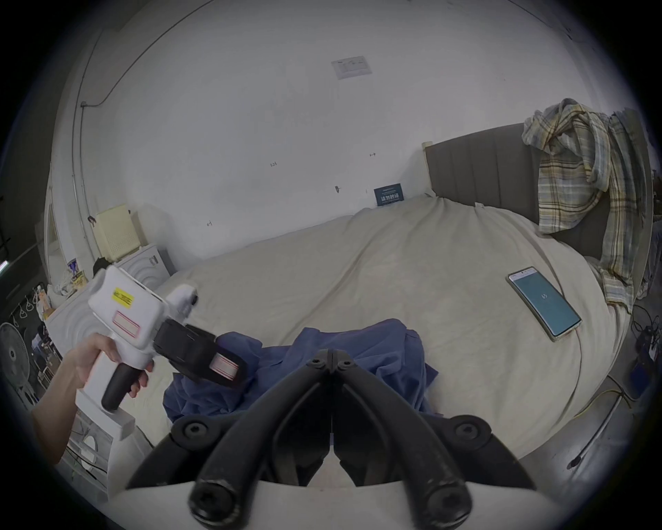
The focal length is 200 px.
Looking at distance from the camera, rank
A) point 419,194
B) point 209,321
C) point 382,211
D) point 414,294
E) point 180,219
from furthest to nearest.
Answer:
1. point 180,219
2. point 419,194
3. point 382,211
4. point 209,321
5. point 414,294

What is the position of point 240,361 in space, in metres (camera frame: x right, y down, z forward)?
(-0.090, 0.096, 0.168)

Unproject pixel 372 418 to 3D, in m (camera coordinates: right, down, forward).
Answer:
(0.014, 0.052, 0.052)

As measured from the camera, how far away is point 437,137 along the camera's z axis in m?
0.973

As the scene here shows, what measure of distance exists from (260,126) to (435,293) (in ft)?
4.374

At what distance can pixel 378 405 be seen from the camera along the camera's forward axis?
56mm

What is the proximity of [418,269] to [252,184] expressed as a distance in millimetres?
1186

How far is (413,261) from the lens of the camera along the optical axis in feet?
1.436

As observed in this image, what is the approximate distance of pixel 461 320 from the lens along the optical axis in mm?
249

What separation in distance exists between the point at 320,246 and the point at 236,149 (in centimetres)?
97.6

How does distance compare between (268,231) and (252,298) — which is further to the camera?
(268,231)

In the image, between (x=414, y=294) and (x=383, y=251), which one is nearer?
(x=414, y=294)

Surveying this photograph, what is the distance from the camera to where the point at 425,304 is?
1.012 feet

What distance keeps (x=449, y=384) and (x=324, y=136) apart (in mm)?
1278

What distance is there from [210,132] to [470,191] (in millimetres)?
1598

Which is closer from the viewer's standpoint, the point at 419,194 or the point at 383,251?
the point at 383,251

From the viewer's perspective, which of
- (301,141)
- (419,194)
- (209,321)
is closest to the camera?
(209,321)

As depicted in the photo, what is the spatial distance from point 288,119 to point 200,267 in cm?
110.9

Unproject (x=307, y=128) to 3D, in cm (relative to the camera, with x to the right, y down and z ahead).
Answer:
(-14.5, -84.4, 101.3)

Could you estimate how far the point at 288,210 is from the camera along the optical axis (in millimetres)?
1237

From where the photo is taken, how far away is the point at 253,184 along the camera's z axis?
46.11 inches

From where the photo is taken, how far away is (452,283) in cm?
32.3

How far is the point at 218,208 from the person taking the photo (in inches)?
48.94
